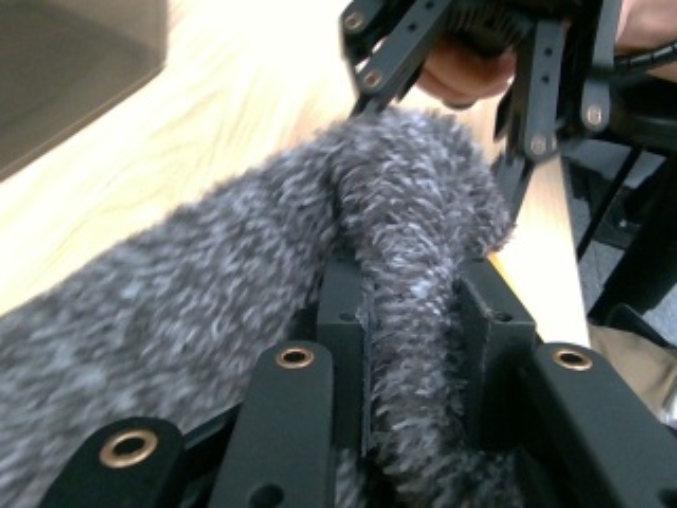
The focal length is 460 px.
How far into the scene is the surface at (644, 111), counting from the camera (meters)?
roughly 0.287 meters
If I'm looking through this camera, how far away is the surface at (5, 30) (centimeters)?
roughly 18.7 centimeters
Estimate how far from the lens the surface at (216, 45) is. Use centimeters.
roughly 32.8 centimeters
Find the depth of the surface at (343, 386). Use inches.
roughly 3.1 inches
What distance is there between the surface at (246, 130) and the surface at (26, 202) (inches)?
roughly 4.7 inches
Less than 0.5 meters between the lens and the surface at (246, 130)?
yes
